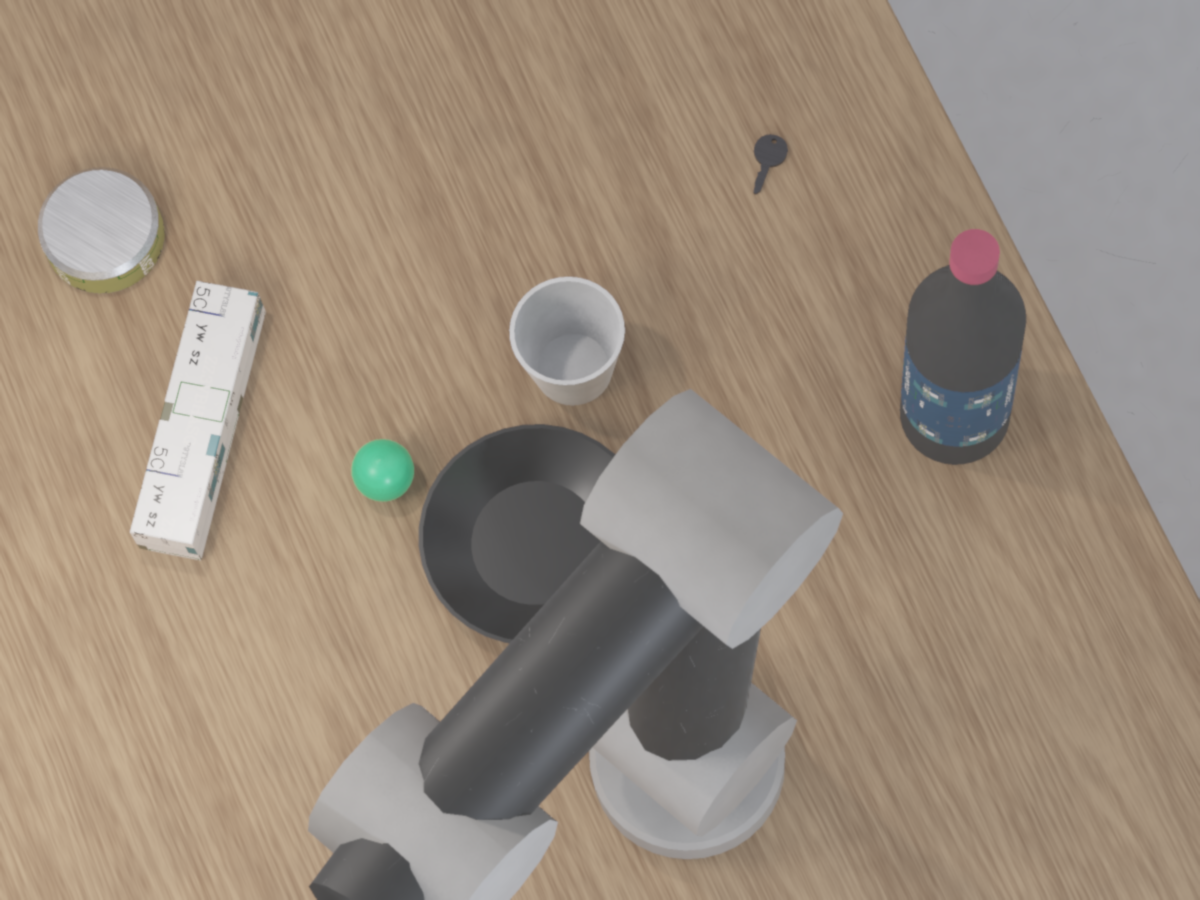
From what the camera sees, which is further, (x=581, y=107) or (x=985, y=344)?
(x=581, y=107)

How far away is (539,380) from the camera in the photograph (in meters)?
2.475

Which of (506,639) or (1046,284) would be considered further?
(1046,284)

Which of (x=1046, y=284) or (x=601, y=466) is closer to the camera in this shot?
(x=601, y=466)

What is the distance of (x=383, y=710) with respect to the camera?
2.476 metres

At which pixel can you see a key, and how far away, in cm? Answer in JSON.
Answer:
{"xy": [768, 157], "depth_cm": 258.6}

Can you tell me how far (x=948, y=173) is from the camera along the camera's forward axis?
2.579 meters

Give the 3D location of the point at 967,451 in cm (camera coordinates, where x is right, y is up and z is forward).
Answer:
(24.9, -0.1, 248.5)

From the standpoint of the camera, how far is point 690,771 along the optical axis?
2.296m

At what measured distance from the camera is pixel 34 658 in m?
2.500

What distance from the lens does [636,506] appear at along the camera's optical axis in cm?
199.1

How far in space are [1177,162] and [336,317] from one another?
96.4 centimetres

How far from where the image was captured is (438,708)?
247.5 centimetres

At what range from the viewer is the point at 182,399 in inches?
98.90

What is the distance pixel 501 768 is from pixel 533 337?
52.5cm

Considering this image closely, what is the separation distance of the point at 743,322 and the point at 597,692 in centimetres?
56.8

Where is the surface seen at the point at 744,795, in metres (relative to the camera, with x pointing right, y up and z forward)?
(0.093, -0.224, 2.373)

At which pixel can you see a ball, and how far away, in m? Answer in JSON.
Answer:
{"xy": [382, 470], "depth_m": 2.486}

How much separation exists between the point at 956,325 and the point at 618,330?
0.905ft
